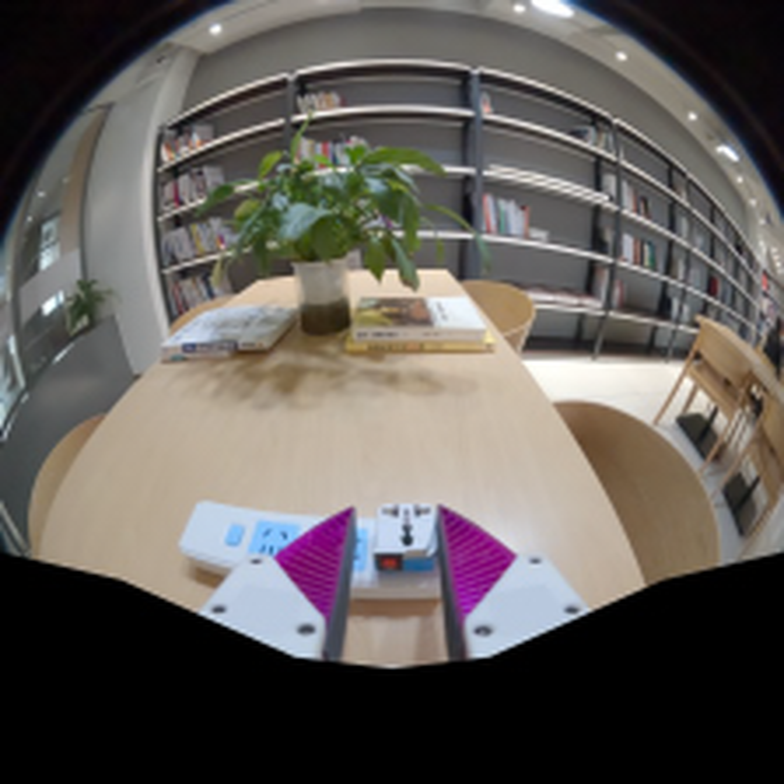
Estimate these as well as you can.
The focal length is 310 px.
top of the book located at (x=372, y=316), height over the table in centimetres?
It reaches 4.3cm.
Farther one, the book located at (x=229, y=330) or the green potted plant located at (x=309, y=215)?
Looks like the book.
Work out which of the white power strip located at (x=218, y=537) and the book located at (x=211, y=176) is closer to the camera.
The white power strip is nearer the lens.
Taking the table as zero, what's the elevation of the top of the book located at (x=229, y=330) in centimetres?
Its top is 3.3cm up.
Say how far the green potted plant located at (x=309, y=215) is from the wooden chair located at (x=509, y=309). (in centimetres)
70.7cm
